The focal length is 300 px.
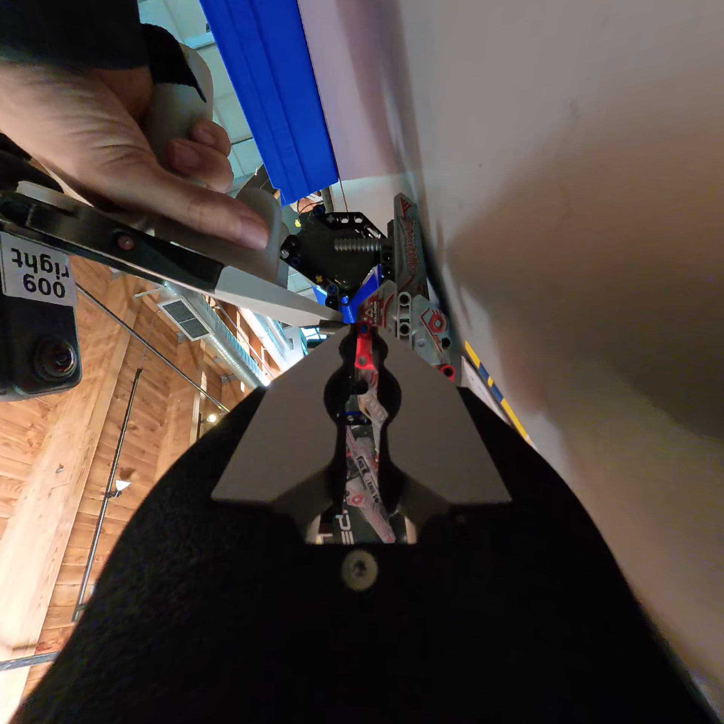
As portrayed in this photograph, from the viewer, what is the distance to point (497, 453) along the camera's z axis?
75 mm

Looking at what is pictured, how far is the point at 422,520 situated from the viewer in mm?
70

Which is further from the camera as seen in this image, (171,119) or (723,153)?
(171,119)

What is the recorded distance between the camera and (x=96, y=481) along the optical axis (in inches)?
110.25

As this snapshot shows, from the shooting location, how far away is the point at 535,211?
7.9cm

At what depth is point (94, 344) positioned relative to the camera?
120.72 inches

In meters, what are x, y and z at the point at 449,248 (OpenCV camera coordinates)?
(0.041, -0.053, 0.142)

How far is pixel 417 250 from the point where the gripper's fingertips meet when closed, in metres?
0.057

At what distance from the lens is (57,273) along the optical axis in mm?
169

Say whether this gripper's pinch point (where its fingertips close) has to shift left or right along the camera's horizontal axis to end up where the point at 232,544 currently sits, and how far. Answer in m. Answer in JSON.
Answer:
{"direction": "left", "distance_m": 0.024}

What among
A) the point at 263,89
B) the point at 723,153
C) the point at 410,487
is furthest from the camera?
the point at 263,89

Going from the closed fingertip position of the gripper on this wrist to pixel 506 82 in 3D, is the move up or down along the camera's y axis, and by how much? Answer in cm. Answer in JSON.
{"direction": "up", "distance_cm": 5.5}

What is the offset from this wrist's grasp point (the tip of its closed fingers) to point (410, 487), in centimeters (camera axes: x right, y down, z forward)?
(1.1, 4.2, -8.5)

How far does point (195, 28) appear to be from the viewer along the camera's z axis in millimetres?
4061

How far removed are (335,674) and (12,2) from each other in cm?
19.6

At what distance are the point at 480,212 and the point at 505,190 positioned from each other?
0.056ft

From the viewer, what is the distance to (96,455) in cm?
287.8

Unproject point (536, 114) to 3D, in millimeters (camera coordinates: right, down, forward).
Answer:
(40, -56, 69)

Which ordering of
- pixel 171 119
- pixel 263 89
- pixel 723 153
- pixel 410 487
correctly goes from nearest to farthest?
pixel 723 153, pixel 410 487, pixel 171 119, pixel 263 89

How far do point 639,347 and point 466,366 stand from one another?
0.103 metres

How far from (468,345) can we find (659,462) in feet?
0.314

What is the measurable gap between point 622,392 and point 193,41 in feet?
21.179

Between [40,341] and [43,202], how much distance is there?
72mm

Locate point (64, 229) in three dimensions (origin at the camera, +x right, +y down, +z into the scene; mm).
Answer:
(-119, -53, 121)

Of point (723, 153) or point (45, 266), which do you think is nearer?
point (723, 153)

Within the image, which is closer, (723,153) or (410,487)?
(723,153)

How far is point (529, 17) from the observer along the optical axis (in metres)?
0.063
